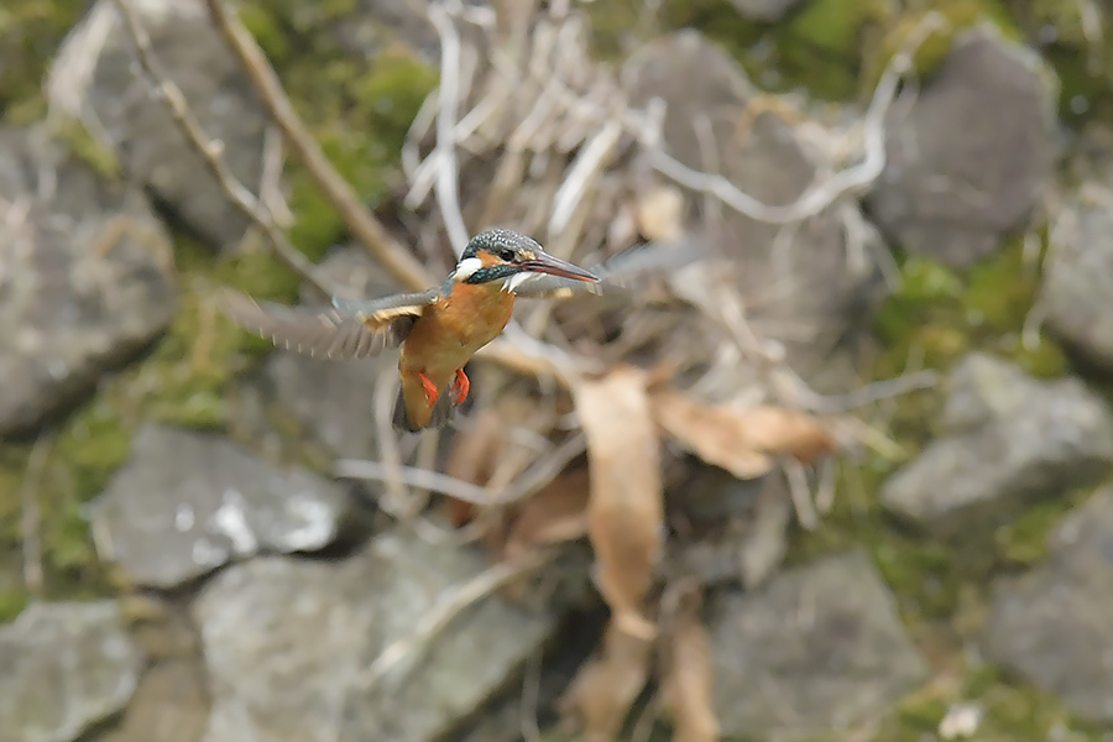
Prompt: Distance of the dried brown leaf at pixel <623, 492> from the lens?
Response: 891 millimeters

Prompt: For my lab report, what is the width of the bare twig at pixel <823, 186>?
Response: 16 millimeters

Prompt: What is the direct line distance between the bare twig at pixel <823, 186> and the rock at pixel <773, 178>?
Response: 40 millimeters

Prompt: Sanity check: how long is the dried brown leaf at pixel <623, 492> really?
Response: 165 millimeters

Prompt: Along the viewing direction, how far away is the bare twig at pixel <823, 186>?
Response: 1007 millimeters

